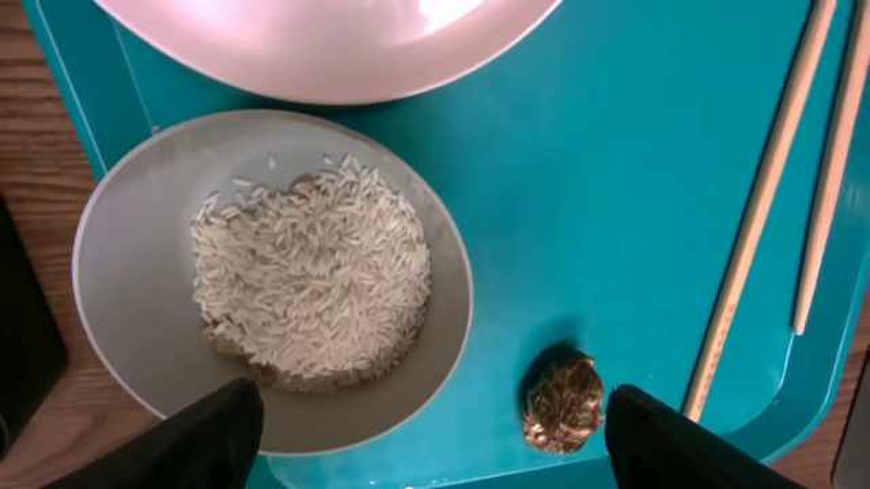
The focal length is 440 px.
Along the tool axis, the scrap sits beyond the tool tip by 7.1 centimeters.
The scrap is positioned to the gripper's right.
In the tool frame, the up-or-down offset from the tool line to the scrap is 7.3 centimeters down.
